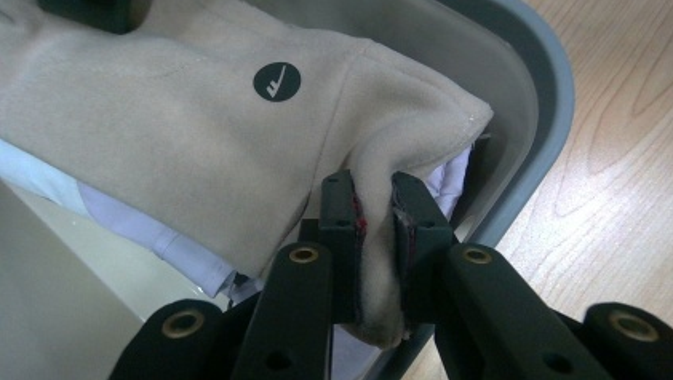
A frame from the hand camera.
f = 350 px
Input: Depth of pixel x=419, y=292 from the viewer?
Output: 3.2 inches.
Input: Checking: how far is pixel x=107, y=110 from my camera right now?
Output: It's about 6.2 inches away.
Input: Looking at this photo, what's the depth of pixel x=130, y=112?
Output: I'd estimate 6.2 inches.
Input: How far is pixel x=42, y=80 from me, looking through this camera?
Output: Estimated at 6.5 inches.
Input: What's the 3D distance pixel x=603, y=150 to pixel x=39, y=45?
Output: 11.3 inches
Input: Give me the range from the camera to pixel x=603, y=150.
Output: Approximately 6.8 inches.
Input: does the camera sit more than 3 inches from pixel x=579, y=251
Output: yes
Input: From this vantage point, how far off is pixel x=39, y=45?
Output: It's 6.8 inches away.
